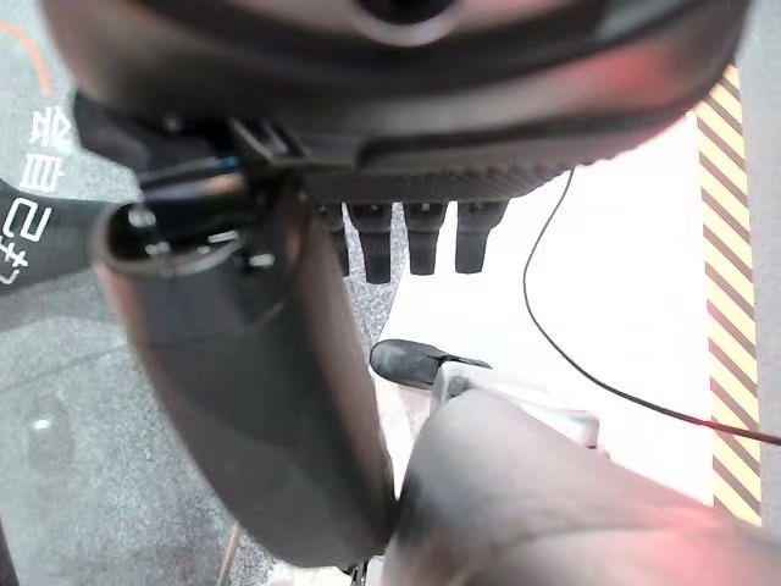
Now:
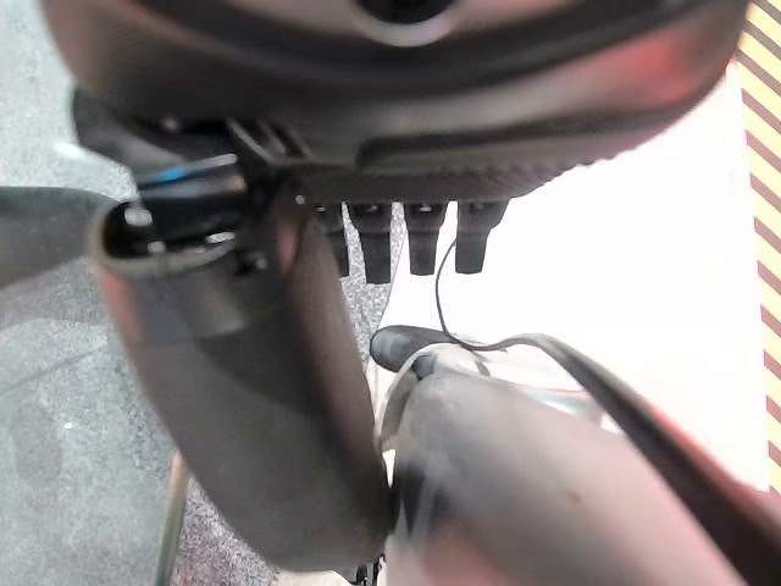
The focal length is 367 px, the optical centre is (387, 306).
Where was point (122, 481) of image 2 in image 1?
[132, 473]
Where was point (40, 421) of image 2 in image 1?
[55, 414]
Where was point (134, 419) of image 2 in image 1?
[148, 414]
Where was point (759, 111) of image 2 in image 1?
[714, 172]
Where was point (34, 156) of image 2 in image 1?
[69, 167]
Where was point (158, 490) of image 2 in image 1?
[165, 482]
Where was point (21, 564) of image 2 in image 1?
[25, 550]
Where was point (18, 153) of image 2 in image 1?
[54, 162]
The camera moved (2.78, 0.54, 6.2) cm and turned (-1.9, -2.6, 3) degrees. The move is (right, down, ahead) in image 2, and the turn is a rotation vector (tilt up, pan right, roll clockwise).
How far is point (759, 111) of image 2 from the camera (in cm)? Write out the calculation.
In image 1: (714, 172)
Lens distortion: too large to triangulate
Estimated depth ≈ 48.8 cm
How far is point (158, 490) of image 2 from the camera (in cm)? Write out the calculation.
In image 1: (165, 482)
Lens distortion: small
Without the rotation = (165, 482) rotated by (1.9, 2.6, -3) degrees = (199, 474)
Disparity in x = 199 − 158 = 41 px
Pixels from centre = 199 − 387 = -188 px
Depth = (focal length × move right − pixels from centre × move ahead) ÷ disparity = (367 × 2.78 − (-188) × 6.2) ÷ 41 = (1020.26 − (-1165.6)) ÷ 41 = 2185.86 ÷ 41 = 53.3 cm
